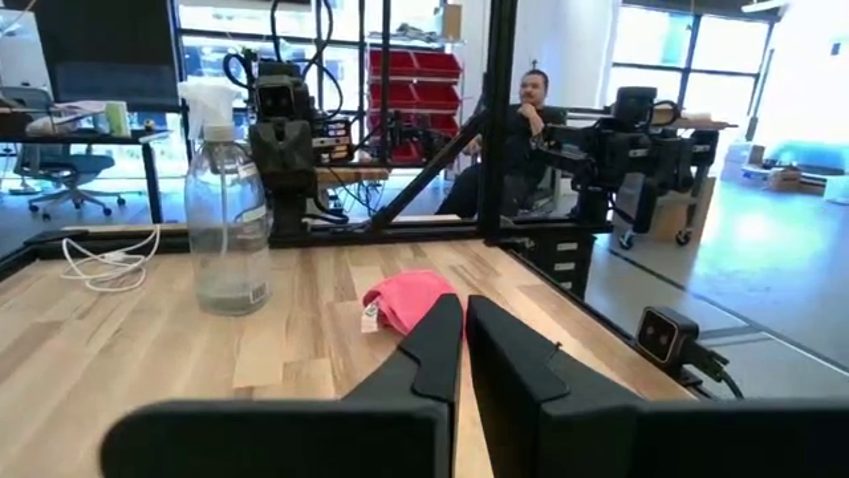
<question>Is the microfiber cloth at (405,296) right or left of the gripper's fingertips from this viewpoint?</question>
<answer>left</answer>
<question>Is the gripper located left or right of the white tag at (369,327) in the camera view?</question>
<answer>right</answer>
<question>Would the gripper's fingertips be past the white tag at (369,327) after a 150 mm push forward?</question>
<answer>nope</answer>
